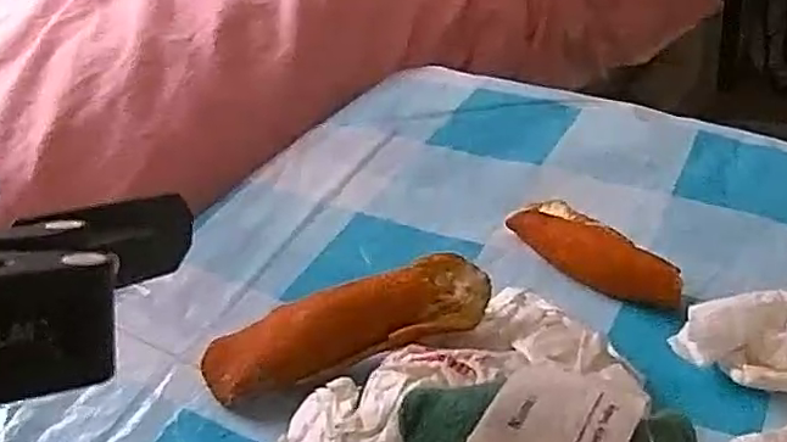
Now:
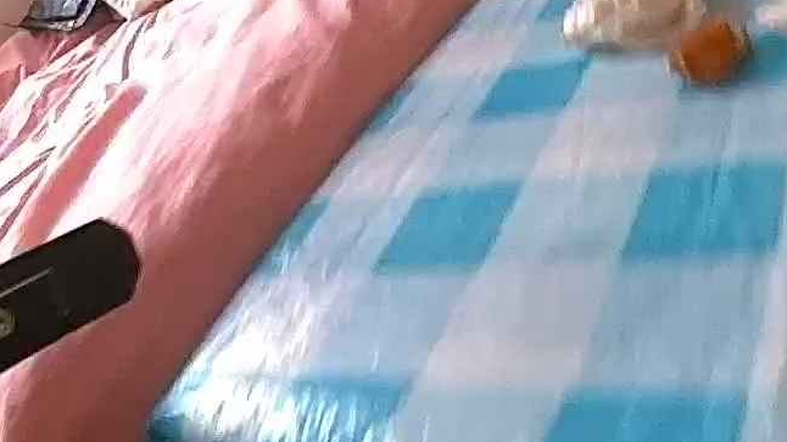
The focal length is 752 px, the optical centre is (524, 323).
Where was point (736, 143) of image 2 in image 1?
out of view
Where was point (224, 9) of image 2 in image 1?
[0, 19]
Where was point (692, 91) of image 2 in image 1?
out of view
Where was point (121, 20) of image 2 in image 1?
out of view
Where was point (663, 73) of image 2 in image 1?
out of view
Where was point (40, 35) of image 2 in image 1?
out of view
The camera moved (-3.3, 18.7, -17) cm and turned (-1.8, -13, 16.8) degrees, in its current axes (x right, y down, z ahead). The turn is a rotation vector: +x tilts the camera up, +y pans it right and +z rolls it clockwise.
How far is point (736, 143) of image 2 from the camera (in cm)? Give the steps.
Same point in image 1: out of view, so can't triangulate
Depth by eye: about 28.3 cm
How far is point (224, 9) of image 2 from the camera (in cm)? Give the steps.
Same point in image 1: (0, 19)
Lens distortion: too large to triangulate
Depth by eye: about 67.6 cm
